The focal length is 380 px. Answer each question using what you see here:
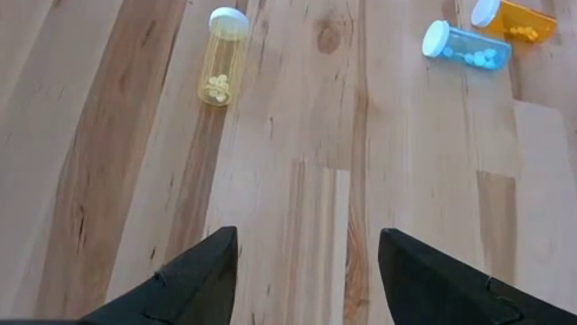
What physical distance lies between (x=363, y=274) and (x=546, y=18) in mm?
266

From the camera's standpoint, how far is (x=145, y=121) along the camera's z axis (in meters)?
0.24

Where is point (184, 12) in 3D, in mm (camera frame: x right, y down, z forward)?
(-76, -109, 282)

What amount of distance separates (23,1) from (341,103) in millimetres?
229

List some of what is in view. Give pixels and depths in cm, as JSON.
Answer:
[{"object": "yellow bottle", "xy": [222, 55], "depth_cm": 27.3}, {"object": "blue bottle", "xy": [466, 45], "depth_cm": 30.0}]

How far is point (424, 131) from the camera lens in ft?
0.92

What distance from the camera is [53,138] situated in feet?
0.74

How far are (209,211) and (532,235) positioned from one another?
220 mm

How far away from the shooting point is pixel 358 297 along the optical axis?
0.741 ft

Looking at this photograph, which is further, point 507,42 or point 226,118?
point 507,42

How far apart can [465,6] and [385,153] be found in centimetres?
17.2

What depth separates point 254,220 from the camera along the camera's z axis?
0.760 feet

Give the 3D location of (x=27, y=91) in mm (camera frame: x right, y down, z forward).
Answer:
(-162, -44, 235)

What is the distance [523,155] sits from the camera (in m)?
0.29

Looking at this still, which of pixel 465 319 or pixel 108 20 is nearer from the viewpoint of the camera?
pixel 465 319

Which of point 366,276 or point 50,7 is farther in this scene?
point 50,7

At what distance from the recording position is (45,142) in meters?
0.23

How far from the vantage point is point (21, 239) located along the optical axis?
202mm
